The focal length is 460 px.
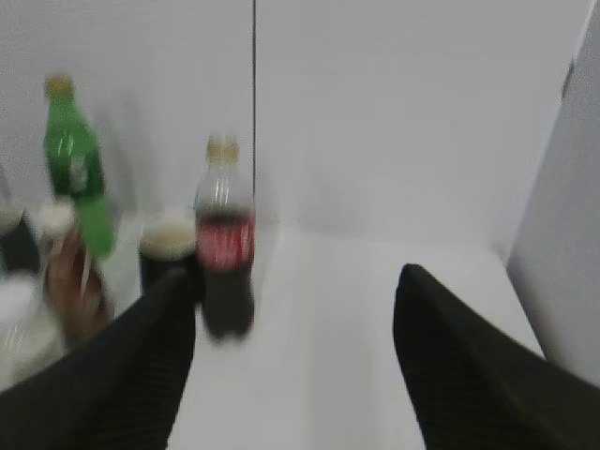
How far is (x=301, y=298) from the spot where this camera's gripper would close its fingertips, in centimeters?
52.1

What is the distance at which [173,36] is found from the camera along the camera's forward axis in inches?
25.20

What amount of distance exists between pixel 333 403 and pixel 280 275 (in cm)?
23.7

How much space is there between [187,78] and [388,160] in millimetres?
319

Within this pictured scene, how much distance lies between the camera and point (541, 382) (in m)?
0.070

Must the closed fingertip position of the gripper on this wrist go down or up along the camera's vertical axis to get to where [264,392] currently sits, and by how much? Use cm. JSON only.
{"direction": "down", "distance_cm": 17.2}

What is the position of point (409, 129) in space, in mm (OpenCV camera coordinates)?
(155, -113, 667)

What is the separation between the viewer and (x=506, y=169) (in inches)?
26.70

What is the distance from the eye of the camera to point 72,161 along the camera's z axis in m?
0.602

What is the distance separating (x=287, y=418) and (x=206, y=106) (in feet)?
1.447

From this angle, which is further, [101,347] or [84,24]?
[84,24]

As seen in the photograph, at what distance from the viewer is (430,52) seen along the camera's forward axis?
61.4cm

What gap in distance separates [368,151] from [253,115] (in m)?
0.180

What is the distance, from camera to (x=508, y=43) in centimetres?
59.8

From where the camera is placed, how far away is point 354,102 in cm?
65.7

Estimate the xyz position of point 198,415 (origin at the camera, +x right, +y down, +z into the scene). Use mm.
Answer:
(-106, 212, 472)

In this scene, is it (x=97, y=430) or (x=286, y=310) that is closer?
(x=97, y=430)

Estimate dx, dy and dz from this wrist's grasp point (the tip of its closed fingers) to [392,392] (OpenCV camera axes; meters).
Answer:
(0.096, 0.169, 0.366)

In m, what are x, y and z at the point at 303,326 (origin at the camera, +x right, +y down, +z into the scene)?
(0.002, 0.150, 0.581)

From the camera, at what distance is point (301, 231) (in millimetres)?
774

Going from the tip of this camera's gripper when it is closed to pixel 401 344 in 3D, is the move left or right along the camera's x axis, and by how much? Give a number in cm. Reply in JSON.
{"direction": "right", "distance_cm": 2.6}

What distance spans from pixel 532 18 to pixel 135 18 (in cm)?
51.9

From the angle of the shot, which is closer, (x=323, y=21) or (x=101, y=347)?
(x=101, y=347)

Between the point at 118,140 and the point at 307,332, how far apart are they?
42.2 cm

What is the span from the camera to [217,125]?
69.4cm
